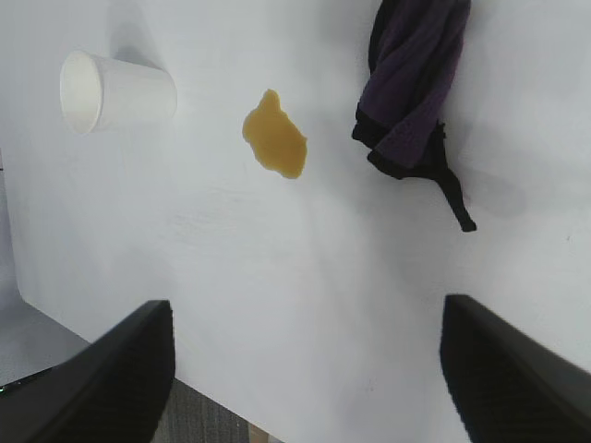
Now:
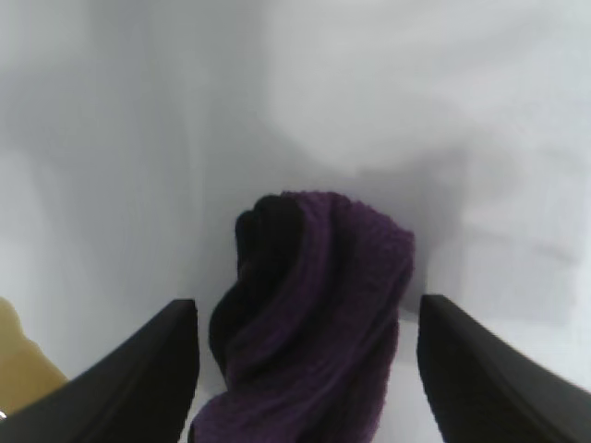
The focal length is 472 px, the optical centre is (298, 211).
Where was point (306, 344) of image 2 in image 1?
[409, 32]
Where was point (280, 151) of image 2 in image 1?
out of view
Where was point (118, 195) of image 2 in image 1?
[333, 18]
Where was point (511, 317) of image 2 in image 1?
[527, 33]
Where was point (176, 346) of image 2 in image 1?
on the gripper
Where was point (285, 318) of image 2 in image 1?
[400, 15]
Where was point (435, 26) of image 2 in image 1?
out of view
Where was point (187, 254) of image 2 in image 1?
[363, 42]
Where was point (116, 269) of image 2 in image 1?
[328, 60]
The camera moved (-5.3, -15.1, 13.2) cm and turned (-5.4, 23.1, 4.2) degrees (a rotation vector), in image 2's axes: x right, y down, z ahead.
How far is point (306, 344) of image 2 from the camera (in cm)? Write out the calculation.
In image 1: (409, 32)
Lens distortion: small
Corrected for the turn = (409, 32) rotated by (5.4, -23.1, -4.2) degrees = (201, -21)
Disparity in y = -21 − 344 = -365 px
Pixels from centre = -21 − 211 = -232 px
Depth = (focal length × move down − pixels from centre × move ahead) ÷ disparity = (472 × (-15.1) − (-232) × 13.2) ÷ (-365) = (-7127.2 − (-3062.4)) ÷ (-365) = -4064.8 ÷ (-365) = 11.1 cm
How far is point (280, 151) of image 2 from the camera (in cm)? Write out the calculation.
In image 1: out of view, so can't triangulate
Estimated depth ≈ 14.1 cm
